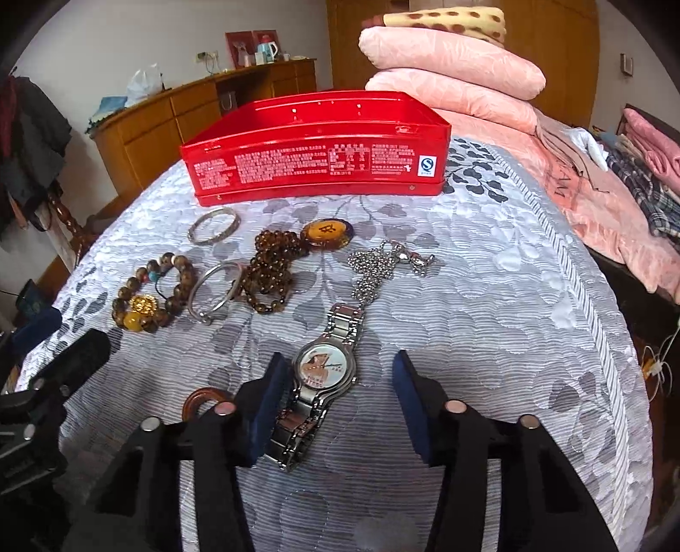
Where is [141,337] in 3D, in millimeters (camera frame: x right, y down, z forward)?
(-132, 39, 135)

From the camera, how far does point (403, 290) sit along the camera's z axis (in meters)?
0.153

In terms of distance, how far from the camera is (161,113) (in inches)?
41.51

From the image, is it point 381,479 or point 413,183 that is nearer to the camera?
point 381,479

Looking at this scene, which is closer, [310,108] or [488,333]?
[488,333]

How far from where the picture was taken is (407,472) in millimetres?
85

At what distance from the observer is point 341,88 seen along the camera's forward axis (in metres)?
3.324

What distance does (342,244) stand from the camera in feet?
0.592

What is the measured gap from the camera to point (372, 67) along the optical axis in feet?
9.464

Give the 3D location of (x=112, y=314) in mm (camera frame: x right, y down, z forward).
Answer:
(-169, 26, 140)

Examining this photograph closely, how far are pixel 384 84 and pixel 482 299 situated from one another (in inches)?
36.30

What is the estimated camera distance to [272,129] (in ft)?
0.601

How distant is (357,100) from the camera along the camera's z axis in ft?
1.128

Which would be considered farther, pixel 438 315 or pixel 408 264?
pixel 408 264

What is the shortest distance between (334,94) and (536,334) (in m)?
0.402

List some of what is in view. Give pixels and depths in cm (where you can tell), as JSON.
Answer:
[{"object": "reddish-brown ring", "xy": [202, 398]}, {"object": "brown bead string", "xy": [271, 272]}, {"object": "silver watch", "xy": [324, 370], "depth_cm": 11.5}, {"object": "silver chain", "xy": [382, 264]}, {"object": "red tin box", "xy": [318, 165], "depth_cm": 20.8}, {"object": "pink bed", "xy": [604, 203]}]

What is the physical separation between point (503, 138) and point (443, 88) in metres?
0.268

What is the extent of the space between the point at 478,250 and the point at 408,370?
122 millimetres
